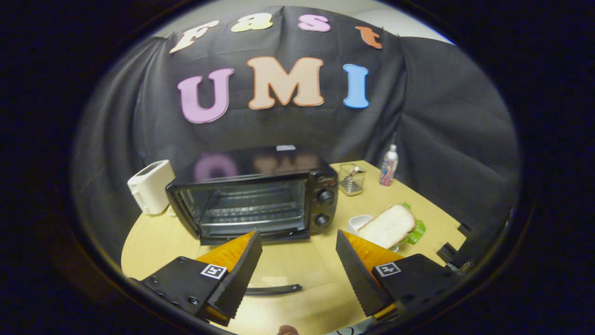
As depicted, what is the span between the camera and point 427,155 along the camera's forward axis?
71.7cm

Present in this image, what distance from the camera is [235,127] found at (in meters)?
0.622

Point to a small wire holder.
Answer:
(352,179)

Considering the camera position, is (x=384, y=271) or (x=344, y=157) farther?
(x=344, y=157)

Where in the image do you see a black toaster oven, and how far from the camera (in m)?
[260, 200], 0.429 m

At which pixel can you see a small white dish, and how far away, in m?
(359, 222), 0.360 m

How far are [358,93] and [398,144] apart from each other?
1.793 feet

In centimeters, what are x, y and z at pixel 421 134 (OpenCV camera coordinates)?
(78.6, -29.0, 72.3)

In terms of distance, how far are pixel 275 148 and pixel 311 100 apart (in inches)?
16.16

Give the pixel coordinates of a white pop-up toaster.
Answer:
[149,186]

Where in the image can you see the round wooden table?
(158,232)

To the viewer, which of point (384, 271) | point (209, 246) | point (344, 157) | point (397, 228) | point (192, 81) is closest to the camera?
point (384, 271)

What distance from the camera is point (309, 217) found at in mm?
313

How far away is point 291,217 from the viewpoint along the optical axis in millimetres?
364

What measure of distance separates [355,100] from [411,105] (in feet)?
1.498

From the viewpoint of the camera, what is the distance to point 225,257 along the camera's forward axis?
0.269ft

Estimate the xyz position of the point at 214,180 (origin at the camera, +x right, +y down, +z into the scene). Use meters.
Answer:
(-0.147, 0.013, 0.230)

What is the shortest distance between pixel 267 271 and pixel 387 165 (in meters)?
0.589

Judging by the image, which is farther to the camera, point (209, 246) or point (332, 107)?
point (332, 107)

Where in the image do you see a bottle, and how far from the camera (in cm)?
(389, 165), 54.7 cm

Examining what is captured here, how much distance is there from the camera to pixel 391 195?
0.515 meters

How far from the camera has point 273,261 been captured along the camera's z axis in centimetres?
27.2

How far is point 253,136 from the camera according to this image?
0.666m
